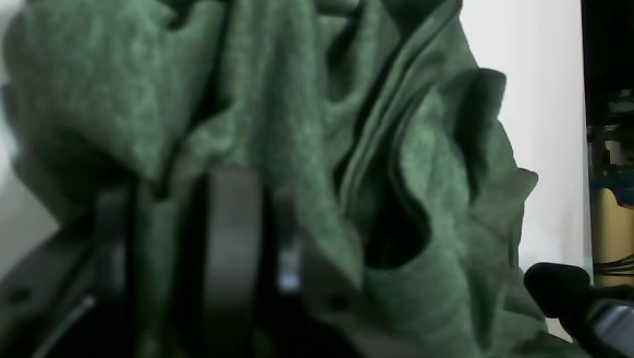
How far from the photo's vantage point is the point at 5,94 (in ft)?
0.400

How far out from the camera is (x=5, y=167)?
119mm

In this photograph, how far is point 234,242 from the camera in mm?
94

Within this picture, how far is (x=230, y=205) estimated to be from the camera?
0.318ft

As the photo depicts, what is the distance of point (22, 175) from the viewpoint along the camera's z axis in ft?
0.397

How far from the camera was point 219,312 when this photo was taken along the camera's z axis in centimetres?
9.2
